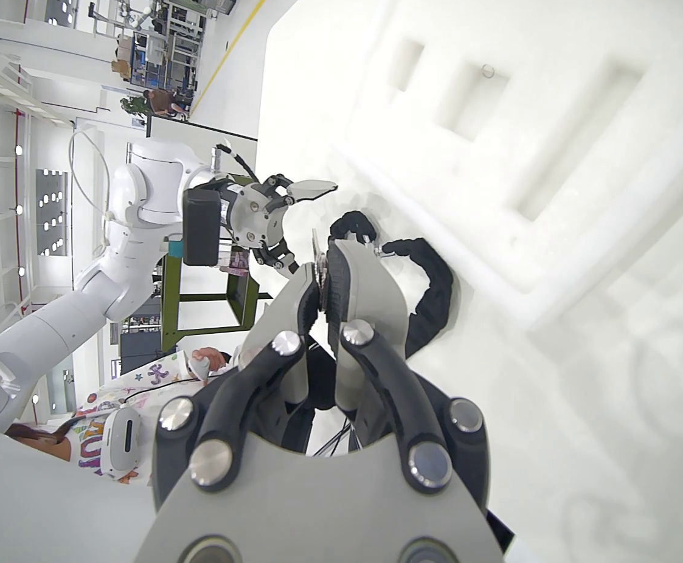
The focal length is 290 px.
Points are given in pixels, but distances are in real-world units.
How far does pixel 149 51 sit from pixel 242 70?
3.177 metres

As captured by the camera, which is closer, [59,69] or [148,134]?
[148,134]

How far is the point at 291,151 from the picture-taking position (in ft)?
1.782

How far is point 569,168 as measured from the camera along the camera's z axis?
16.1 cm

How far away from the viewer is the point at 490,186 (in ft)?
0.655

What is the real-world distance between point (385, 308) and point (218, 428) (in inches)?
2.34

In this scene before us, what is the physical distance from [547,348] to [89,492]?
441 mm

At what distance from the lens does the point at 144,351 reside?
4.327 m

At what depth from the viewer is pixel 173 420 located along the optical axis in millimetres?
68

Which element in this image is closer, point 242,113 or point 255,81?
point 255,81

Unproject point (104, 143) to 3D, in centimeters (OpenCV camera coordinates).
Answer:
(-460.4, -264.8, 512.1)

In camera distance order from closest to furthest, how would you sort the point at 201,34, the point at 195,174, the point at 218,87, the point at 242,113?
the point at 195,174, the point at 242,113, the point at 218,87, the point at 201,34

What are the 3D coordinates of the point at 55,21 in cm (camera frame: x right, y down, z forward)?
(-498.0, -450.2, 407.0)

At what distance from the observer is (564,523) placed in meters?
0.201

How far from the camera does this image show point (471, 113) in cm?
21.7

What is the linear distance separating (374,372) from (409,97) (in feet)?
0.868

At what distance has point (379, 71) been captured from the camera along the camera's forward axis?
282mm
